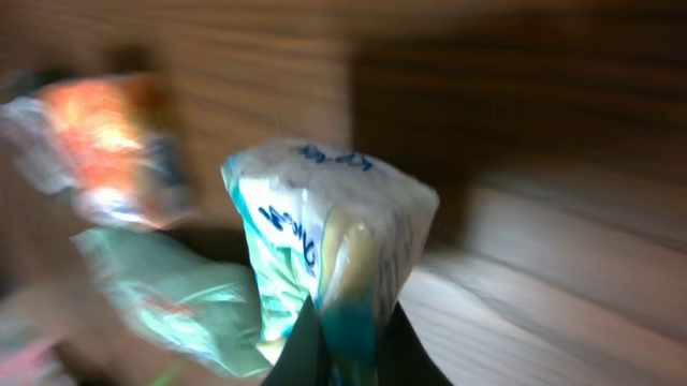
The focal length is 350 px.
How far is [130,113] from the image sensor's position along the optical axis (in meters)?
0.15

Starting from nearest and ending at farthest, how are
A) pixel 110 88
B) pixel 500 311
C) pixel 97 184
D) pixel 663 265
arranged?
pixel 663 265 < pixel 500 311 < pixel 110 88 < pixel 97 184

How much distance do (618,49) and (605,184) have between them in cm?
3.2

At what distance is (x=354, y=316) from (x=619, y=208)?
75 millimetres

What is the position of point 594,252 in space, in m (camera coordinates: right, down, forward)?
(0.070, 0.017, 0.095)

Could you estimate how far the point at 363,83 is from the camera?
11.1 centimetres

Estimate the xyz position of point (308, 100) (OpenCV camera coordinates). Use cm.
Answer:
(-1.1, -3.3, 12.5)

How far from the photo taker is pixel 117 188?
0.16 m

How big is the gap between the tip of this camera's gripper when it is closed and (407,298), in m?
0.05

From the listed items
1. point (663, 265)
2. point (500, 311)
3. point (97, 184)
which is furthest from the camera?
point (97, 184)

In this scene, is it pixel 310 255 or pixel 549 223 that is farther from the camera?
pixel 549 223

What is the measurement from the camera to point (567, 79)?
0.272 ft

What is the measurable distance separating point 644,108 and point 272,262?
0.09 meters

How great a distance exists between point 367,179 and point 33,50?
0.883 feet

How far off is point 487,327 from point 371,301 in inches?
3.15

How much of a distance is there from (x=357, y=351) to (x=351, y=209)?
0.090 feet

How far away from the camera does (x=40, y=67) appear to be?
22.7cm

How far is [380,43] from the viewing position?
103mm

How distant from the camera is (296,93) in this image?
0.416ft

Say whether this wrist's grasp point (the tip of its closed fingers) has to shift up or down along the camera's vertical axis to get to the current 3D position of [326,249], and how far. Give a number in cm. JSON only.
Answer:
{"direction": "up", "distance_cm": 2.5}

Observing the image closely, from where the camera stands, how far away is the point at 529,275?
10.7cm

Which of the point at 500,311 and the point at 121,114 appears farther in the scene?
the point at 121,114

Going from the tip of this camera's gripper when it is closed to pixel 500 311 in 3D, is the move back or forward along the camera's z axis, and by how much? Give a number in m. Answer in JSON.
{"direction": "forward", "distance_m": 0.022}

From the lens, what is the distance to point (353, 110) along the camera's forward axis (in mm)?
117

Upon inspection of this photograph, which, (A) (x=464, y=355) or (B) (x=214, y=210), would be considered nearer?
(A) (x=464, y=355)

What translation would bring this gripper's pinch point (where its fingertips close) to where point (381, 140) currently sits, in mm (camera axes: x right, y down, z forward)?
(14, -52, 21)

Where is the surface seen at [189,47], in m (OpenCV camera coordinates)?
(-0.064, -0.061, 0.146)
